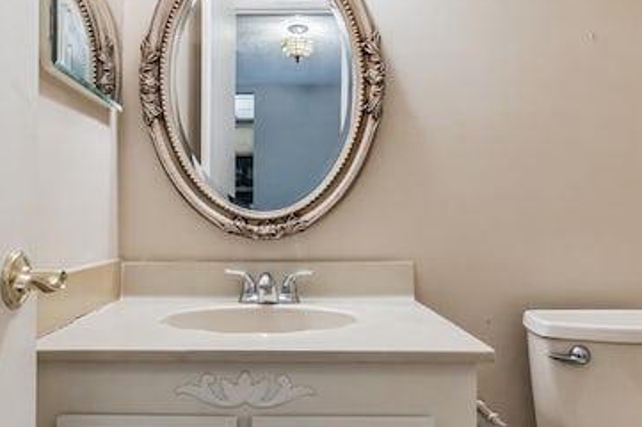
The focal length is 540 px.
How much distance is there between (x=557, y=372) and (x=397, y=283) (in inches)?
15.6

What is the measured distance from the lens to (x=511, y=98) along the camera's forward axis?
142cm

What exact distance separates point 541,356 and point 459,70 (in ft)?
2.37

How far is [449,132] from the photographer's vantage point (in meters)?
1.41

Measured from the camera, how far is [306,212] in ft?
4.51

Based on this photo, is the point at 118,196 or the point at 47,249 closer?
the point at 47,249

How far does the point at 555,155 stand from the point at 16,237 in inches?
50.4

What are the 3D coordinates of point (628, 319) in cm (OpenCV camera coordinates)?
(72, 25, 132)

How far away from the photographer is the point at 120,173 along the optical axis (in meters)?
1.36

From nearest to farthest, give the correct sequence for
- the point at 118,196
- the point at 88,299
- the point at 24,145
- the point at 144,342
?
the point at 24,145, the point at 144,342, the point at 88,299, the point at 118,196

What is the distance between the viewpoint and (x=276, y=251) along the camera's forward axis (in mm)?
1384

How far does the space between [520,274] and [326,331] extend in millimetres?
659

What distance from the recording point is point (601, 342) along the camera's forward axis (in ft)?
3.84

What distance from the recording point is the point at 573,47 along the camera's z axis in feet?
4.67

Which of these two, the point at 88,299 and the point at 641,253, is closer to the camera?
the point at 88,299

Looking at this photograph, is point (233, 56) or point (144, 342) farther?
point (233, 56)

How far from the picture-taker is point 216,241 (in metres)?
1.38

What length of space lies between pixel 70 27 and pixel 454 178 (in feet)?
3.14

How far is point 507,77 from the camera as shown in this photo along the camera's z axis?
1415 mm

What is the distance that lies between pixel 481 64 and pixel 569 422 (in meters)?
0.87

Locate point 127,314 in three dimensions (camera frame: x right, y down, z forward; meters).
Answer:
(-0.42, 0.22, 1.13)

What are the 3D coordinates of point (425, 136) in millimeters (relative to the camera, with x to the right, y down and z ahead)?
(266, -200, 1403)

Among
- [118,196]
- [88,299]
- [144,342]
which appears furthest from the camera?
[118,196]
